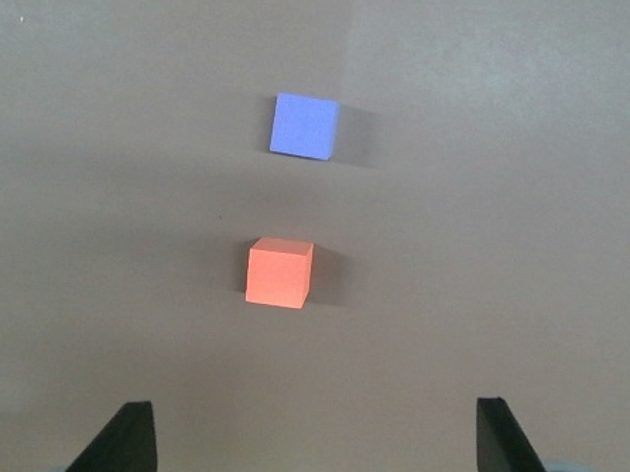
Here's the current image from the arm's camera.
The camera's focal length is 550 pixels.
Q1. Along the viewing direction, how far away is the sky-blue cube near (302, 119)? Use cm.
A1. around 56.1 cm

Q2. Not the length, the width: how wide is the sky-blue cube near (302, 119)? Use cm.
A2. around 6.3 cm

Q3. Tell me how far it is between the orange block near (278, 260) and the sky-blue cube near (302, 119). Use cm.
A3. around 15.3 cm

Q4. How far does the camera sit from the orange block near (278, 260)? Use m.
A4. around 0.589 m

